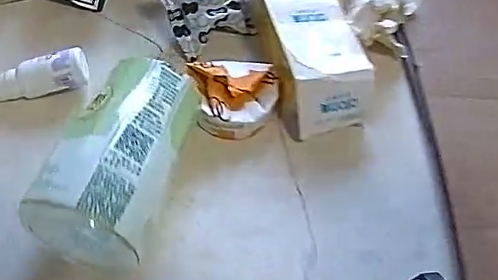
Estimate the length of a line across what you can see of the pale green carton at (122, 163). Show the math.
True size ≈ 5.8 cm
Edges: (59, 137), (169, 182)
Size in pixels = √((169 − 59)² + (182 − 137)²) = 119 px
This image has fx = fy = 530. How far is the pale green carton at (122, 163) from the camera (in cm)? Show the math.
Depth = focal length × true size ÷ size in pixels = 530 × 5.8 ÷ 119 = 25.8 cm
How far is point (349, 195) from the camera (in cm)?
29.5
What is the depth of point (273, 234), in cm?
28.4
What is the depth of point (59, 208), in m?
0.22
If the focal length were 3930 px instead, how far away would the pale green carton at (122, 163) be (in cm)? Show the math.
Depth = focal length × true size ÷ size in pixels = 3930 × 5.8 ÷ 119 = 191.5 cm
